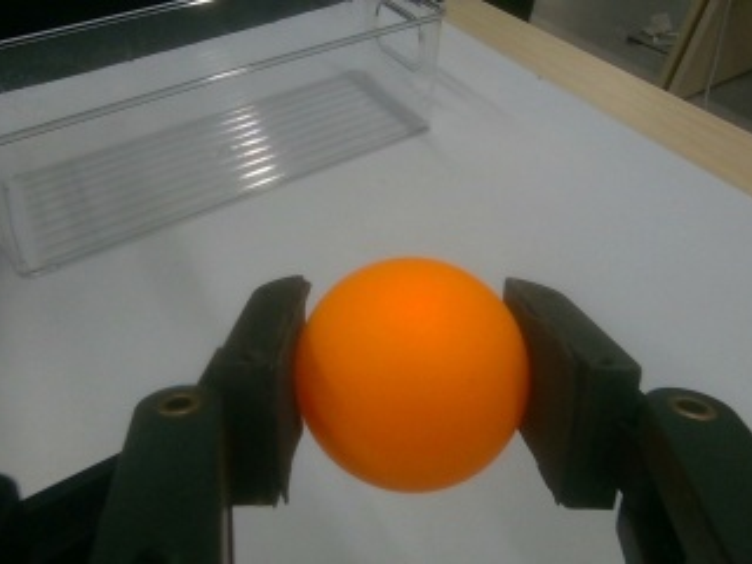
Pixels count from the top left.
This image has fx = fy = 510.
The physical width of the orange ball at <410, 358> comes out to 0.036m.
